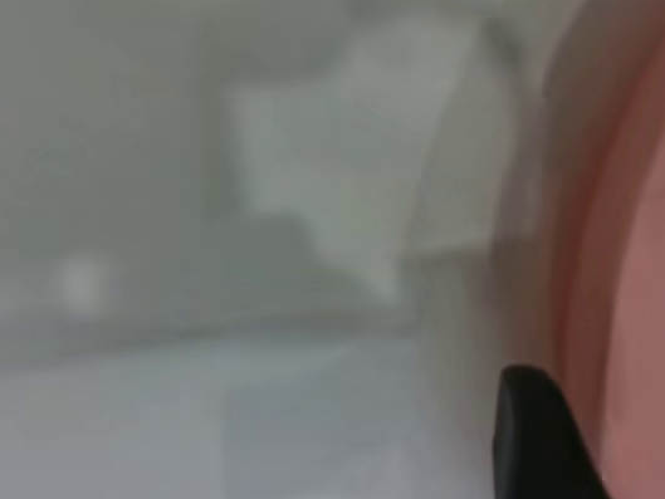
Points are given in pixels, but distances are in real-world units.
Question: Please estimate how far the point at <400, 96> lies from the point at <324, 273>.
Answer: about 3.4 cm

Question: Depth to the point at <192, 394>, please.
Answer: about 13.4 cm

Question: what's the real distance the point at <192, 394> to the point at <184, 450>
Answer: about 1.0 cm

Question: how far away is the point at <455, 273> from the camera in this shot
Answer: about 14.7 cm

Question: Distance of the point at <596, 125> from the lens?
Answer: about 15.2 cm

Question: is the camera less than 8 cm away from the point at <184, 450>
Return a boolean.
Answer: false

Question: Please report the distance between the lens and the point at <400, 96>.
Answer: about 13.7 cm

